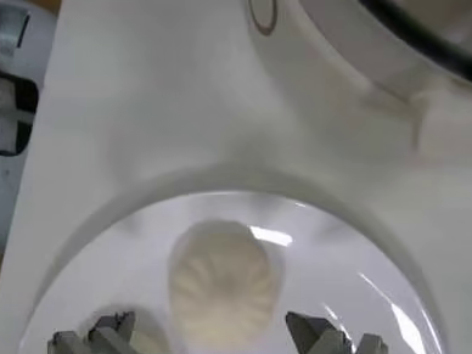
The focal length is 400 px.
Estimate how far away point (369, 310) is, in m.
0.300
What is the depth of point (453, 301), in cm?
31.4
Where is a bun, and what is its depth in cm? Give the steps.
Location: (223, 282)
Edges: (224, 220), (224, 349)
Size in the image = 349 - 220 = 129 px
Actual size ≈ 9.9 cm
Depth = focal length * actual size / size in the image = 400 * 9.9 / 129 = 30.7 cm
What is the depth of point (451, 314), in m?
0.313
